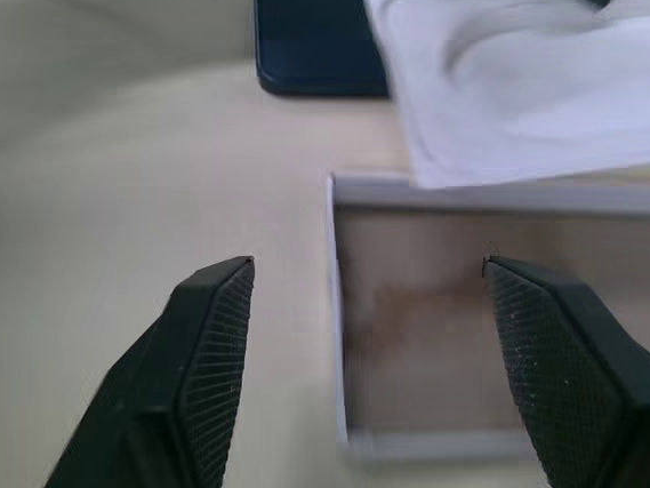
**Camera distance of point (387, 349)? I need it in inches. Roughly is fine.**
Depth: 6 in.

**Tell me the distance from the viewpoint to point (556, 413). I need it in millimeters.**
The depth is 70 mm.

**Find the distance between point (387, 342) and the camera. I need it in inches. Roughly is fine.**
Its depth is about 6 in.

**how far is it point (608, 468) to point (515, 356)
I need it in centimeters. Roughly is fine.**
Roughly 3 cm in a straight line.

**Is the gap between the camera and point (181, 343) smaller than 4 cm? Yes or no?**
No.

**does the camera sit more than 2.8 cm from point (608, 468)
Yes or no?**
Yes.

